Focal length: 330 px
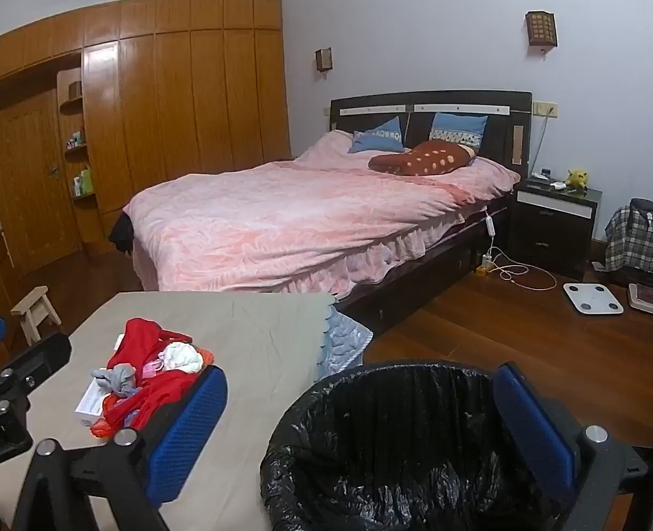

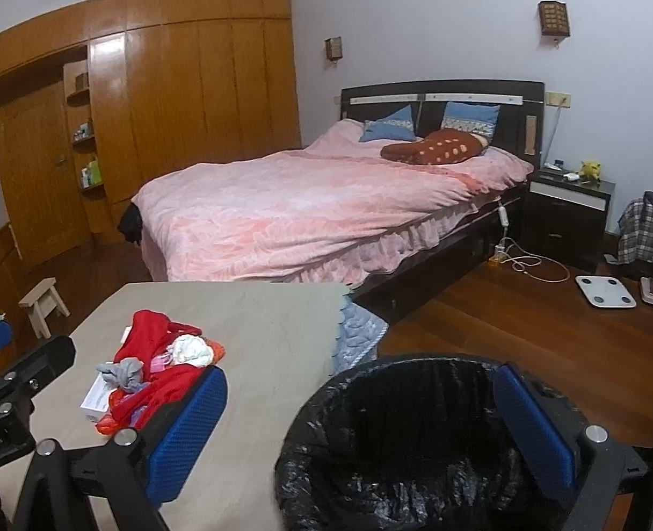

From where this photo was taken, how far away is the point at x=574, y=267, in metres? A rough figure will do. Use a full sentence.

In this image, the depth of the point at x=574, y=267 is roughly 1.4 m.

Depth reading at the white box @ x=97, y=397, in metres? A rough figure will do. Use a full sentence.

As far as I can tell, the white box @ x=97, y=397 is 0.4 m from the camera.

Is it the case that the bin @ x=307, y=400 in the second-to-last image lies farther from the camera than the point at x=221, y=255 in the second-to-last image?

no

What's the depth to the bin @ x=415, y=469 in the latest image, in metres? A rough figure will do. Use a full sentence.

From the lens, the bin @ x=415, y=469 in the latest image is about 0.4 m away.

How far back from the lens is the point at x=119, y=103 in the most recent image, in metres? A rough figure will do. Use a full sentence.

The image puts the point at x=119, y=103 in the most recent image at a depth of 2.4 m.

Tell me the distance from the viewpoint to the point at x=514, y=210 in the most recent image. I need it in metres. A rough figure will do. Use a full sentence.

Seen from the camera, the point at x=514, y=210 in the most recent image lies at a depth of 1.6 m.

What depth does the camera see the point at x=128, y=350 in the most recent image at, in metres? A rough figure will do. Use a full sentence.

The point at x=128, y=350 in the most recent image is at a depth of 0.4 m.

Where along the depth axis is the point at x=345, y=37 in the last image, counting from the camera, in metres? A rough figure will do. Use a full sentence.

The range from the camera to the point at x=345, y=37 in the last image is 2.7 m.

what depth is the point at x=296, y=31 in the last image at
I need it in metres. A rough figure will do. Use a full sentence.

From where the picture was taken, the point at x=296, y=31 in the last image is about 3.2 m away.

